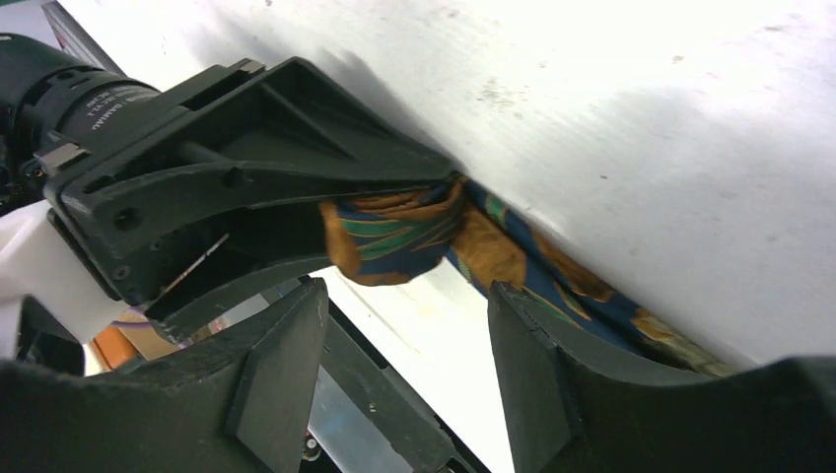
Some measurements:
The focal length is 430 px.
Input: please estimate depth for the fabric seen at (392,234)
Use cm.
Output: 16 centimeters
